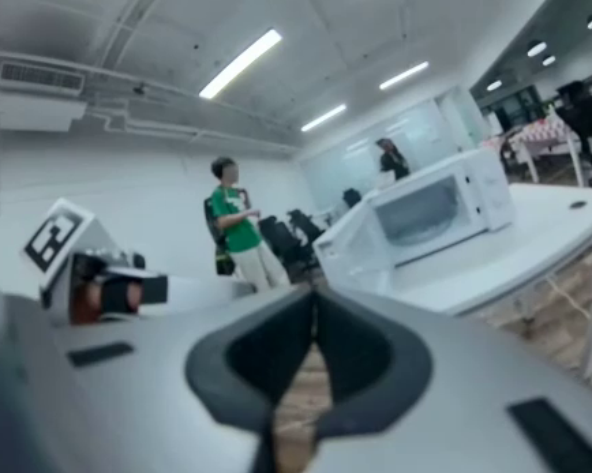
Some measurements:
How far does the camera sit from the microwave seen at [437, 203] in m? Format: JSON

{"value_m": 0.72}

Camera-to-pixel [449, 41] range in m? Format: JSON

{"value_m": 2.68}

Pixel [283, 222] or pixel [209, 285], farther from camera? Format: JSON

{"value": "pixel [283, 222]"}

Do you think pixel [381, 183] or pixel [303, 276] is closer to the camera? Format: JSON

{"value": "pixel [381, 183]"}

Am I right that pixel [145, 209] is closer to the camera than pixel [457, 288], or not? Format: JSON

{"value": false}

Length of the straight line joining the microwave seen at [437, 203] and pixel [303, 276] in m? Format: JSON

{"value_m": 2.88}

